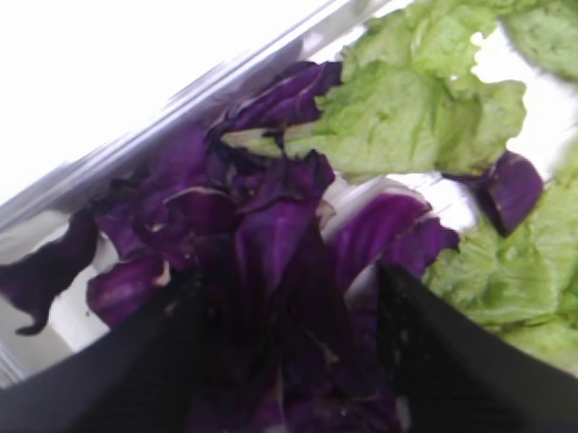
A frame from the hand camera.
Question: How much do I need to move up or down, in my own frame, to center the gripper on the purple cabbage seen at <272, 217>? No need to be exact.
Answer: 1 inch up in the wrist view.

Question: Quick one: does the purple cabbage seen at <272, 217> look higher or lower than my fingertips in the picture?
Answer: The purple cabbage seen at <272, 217> is higher in the picture.

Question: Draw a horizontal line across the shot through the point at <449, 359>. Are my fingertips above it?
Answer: Yes.

